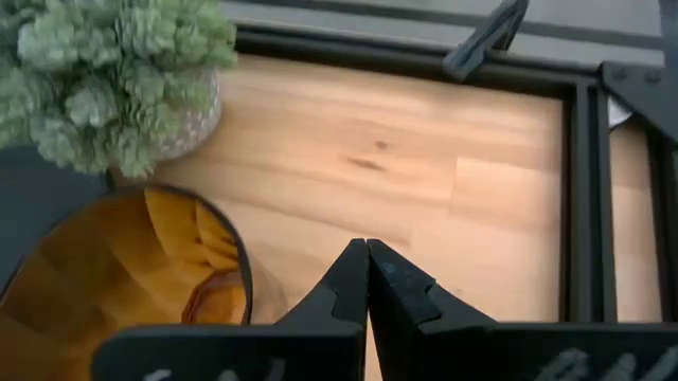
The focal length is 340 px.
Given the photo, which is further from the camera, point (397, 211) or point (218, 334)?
point (397, 211)

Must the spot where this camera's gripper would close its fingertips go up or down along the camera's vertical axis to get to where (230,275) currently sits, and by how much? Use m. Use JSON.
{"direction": "down", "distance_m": 0.032}

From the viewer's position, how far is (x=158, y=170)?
262mm

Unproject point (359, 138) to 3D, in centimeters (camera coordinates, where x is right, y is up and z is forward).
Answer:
(1.7, 4.1, 25.7)

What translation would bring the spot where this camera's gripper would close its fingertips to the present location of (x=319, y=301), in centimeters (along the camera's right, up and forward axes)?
(-1.4, -0.2, -4.3)

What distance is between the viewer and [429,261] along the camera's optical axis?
0.216 m

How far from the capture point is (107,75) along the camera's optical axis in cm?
17.3

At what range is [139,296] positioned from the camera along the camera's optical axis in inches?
7.49

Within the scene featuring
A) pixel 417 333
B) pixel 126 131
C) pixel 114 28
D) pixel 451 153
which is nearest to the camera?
pixel 417 333

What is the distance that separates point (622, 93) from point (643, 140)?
0.036 metres

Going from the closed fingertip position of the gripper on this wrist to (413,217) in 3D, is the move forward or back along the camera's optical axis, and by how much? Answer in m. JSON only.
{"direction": "forward", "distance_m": 0.119}

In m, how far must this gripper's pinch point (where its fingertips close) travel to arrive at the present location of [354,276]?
0.033

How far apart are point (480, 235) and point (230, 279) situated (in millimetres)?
160

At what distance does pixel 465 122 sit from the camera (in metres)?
0.254

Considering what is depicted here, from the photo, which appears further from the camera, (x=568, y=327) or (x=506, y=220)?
(x=506, y=220)

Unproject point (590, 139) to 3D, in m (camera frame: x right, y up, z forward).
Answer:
(0.169, 0.036, 0.225)

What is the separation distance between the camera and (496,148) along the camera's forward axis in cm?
24.3

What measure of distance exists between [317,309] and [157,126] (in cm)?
16.1

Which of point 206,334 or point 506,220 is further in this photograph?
point 506,220

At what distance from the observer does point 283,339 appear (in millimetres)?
34

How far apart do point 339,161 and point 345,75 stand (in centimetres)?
8.0

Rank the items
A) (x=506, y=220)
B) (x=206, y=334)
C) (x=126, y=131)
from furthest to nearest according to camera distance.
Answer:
1. (x=506, y=220)
2. (x=126, y=131)
3. (x=206, y=334)

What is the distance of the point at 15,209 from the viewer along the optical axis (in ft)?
0.839

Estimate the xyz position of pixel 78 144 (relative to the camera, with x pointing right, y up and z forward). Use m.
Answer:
(-0.131, 0.025, 0.171)

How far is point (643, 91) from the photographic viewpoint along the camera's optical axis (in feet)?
0.748

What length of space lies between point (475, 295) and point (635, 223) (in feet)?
0.367

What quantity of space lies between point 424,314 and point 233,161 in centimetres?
22.4
